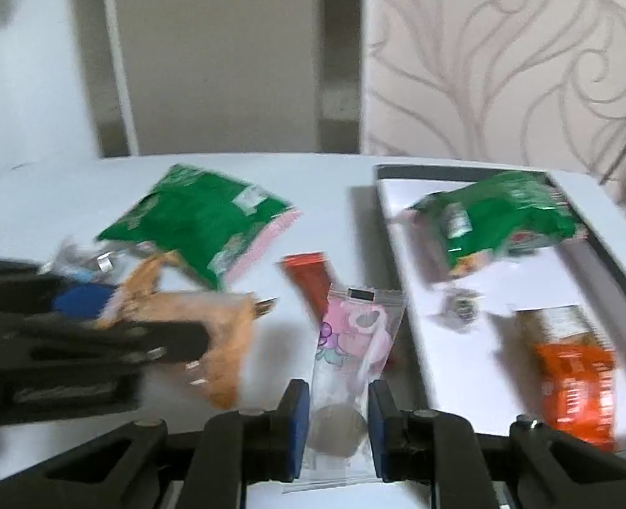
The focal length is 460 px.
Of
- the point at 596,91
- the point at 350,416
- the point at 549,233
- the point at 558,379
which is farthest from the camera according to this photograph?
the point at 596,91

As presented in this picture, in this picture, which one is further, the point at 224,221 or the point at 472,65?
the point at 472,65

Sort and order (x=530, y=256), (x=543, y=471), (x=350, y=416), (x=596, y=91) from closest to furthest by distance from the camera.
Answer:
(x=543, y=471) < (x=350, y=416) < (x=530, y=256) < (x=596, y=91)

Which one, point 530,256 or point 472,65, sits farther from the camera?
point 472,65

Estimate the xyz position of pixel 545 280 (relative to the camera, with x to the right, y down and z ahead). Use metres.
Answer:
(0.183, 0.019, 0.339)

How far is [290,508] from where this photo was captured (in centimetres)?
20.7

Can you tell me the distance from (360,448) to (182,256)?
9.37 inches

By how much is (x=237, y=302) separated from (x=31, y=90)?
657mm

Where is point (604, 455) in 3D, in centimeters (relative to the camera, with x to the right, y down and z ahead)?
(5.2, 3.5, 6.7)

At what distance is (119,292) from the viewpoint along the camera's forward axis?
8.47 inches

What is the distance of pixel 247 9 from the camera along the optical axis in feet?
1.651

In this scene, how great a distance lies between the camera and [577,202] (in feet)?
1.445

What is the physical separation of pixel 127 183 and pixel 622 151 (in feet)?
2.186

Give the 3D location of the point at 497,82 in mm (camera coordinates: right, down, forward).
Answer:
(240, -231, 558)

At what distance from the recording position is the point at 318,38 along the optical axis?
1.685ft

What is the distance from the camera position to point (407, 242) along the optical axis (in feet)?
1.240

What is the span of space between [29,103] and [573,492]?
838mm

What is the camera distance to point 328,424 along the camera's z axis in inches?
5.12

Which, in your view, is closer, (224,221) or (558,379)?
(558,379)

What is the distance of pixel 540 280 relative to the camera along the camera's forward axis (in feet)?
1.107

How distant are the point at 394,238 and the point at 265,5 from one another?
353 mm

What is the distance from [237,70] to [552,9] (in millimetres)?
410

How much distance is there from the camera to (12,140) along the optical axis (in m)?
0.656
